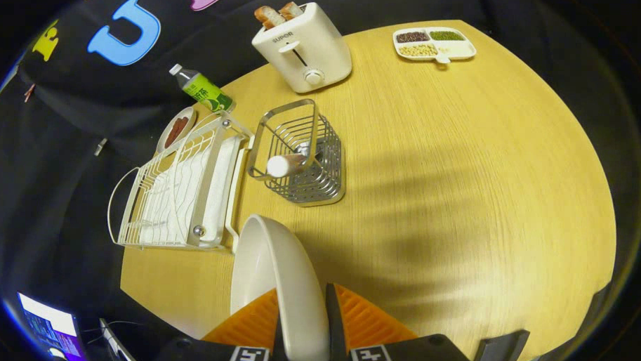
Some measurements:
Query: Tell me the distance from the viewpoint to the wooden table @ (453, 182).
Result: 22.6 cm
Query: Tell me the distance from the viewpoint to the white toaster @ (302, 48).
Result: 31.3 cm
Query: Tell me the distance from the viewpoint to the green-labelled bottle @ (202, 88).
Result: 45.5 cm
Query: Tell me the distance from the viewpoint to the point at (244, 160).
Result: 40.4 cm
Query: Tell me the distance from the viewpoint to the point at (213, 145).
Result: 32.3 cm
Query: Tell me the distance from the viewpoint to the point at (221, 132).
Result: 34.5 cm
